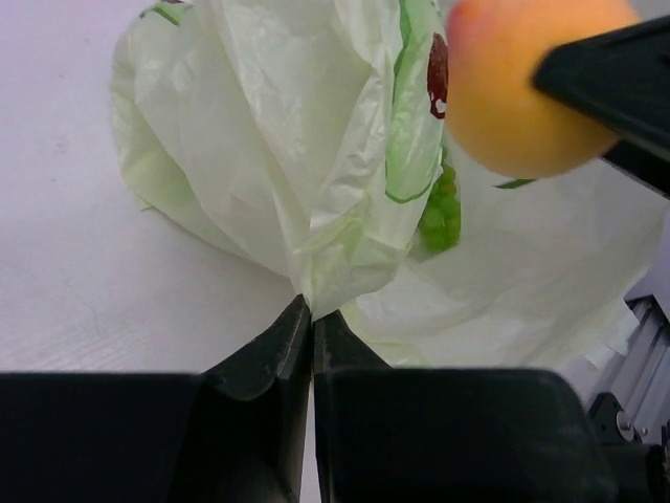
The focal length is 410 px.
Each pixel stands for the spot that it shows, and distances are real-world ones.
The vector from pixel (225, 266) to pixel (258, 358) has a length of 0.21 metres.
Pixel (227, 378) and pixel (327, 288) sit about 0.05 metres from each other.
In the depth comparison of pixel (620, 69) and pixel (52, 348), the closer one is pixel (620, 69).
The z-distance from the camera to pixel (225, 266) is 0.29 metres.
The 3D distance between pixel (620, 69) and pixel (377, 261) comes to 0.10 metres.
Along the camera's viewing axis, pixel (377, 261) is 0.12 metres out.
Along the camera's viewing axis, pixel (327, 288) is 0.12 metres out.
